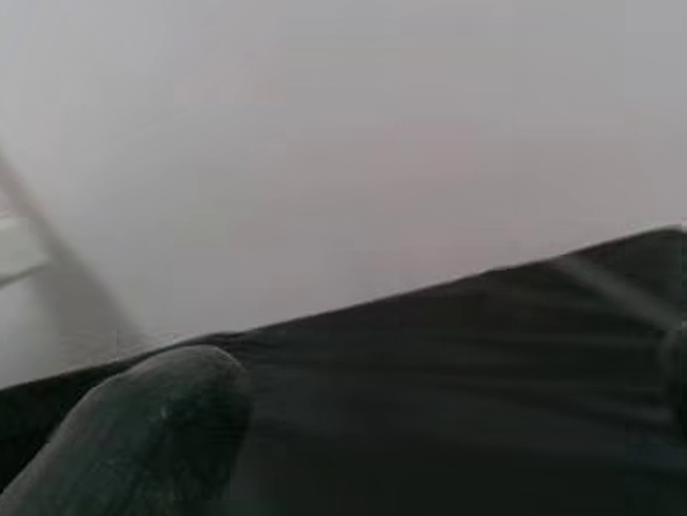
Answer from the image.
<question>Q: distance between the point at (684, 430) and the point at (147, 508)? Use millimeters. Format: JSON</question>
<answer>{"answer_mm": 68}</answer>
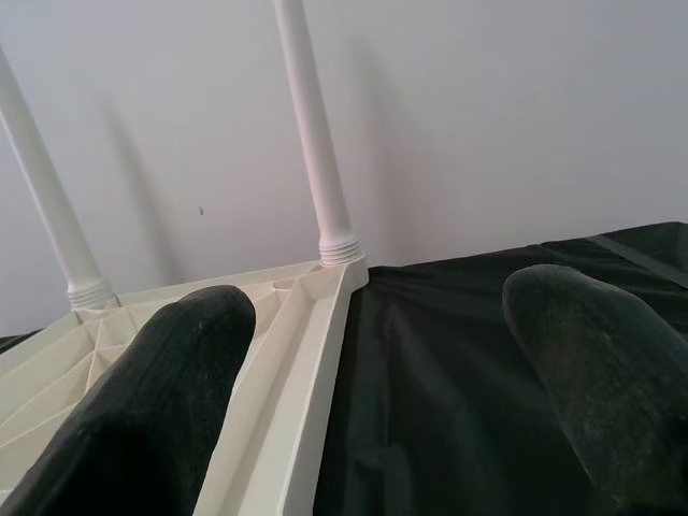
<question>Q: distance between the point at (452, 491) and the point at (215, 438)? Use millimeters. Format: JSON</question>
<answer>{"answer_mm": 172}</answer>
